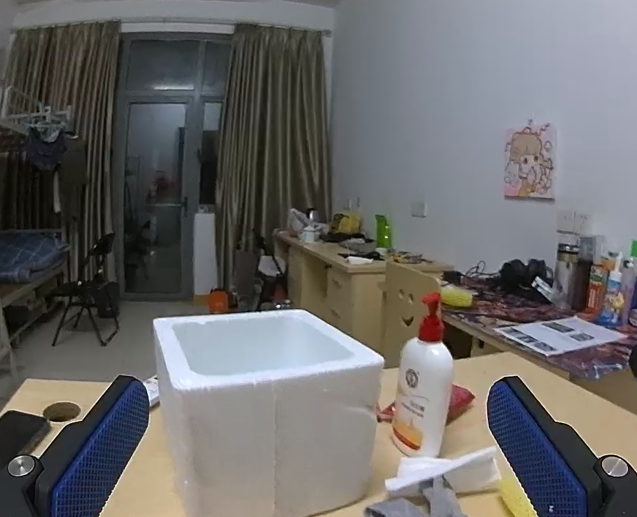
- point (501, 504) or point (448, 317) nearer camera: point (501, 504)
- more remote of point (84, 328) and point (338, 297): point (84, 328)
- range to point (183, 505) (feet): 1.1
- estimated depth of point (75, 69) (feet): 9.8
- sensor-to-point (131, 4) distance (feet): 10.1
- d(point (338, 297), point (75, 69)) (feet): 10.5
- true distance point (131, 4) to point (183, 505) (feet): 13.9
